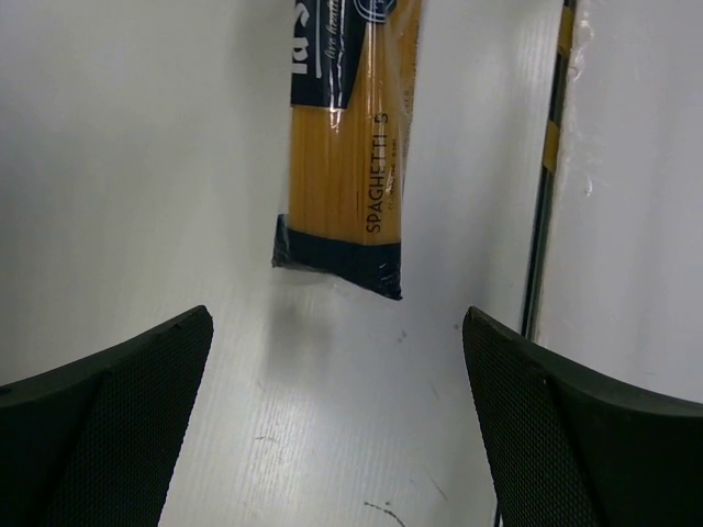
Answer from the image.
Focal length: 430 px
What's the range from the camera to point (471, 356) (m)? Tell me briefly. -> Somewhere near 0.142 metres.
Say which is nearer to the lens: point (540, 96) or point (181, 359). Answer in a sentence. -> Pretty sure it's point (181, 359).
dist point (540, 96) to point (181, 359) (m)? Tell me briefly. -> Close to 0.325 metres.
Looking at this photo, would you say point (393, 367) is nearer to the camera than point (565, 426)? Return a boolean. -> False
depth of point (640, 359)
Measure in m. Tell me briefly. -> Roughly 0.313 metres.
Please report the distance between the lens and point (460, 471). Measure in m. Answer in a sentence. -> Its depth is about 0.302 metres.
